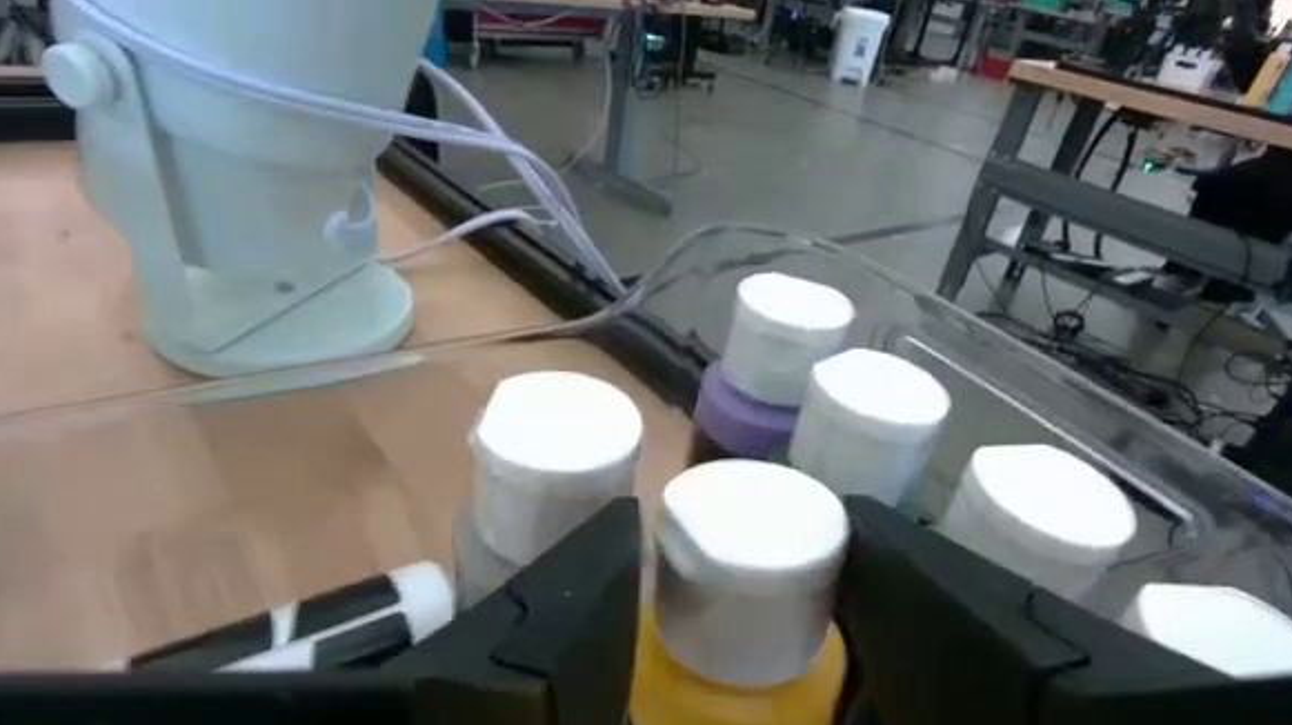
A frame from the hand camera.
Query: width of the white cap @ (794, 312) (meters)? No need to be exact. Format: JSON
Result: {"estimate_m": 0.02}
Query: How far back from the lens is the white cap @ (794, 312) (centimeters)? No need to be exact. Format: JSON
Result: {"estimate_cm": 16}
